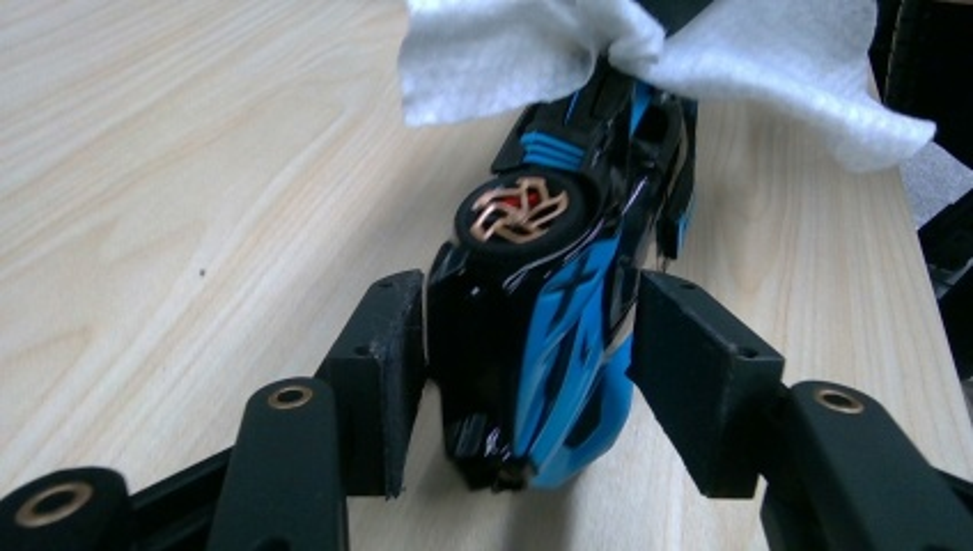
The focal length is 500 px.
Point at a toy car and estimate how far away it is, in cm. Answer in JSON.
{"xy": [586, 193], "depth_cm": 9.2}
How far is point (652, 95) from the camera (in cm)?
10.5
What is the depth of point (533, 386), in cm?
8.6
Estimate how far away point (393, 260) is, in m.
0.153
